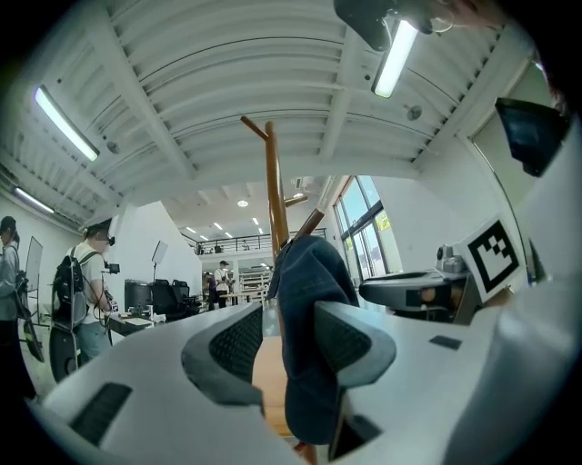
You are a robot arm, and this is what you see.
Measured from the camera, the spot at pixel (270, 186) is 0.26 m away.
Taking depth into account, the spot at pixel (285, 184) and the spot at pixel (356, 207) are 2.69 m apart.
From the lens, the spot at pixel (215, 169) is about 1.72 m away.
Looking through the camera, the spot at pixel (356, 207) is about 4.59 m away.
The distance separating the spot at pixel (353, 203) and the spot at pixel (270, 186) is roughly 5.16 m.
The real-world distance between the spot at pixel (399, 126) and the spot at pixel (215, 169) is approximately 2.70 m.
